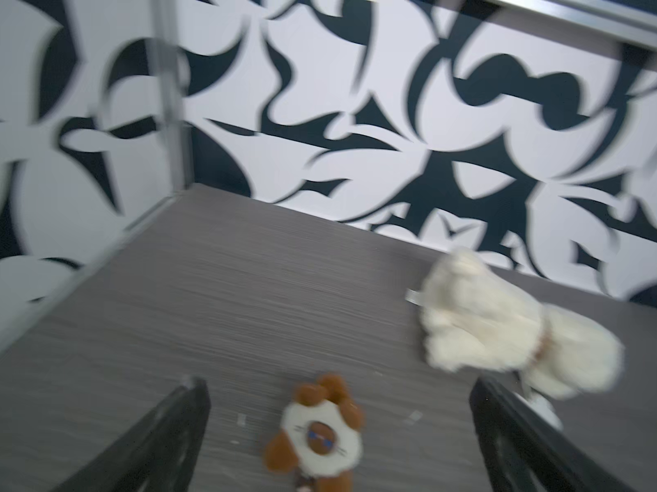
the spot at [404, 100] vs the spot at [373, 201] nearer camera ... the spot at [404, 100]
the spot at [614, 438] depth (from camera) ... 346 millimeters
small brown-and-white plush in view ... yes
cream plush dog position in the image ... [488, 323]
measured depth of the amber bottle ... amber bottle not found
